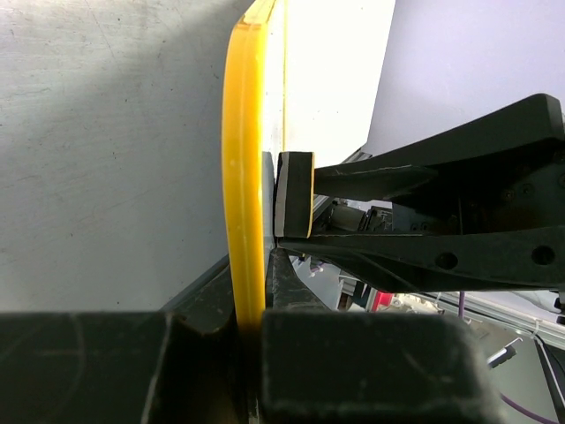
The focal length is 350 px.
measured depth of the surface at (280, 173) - 0.160 m
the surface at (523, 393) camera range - 0.763 m
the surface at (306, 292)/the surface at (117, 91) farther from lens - The surface at (117, 91)
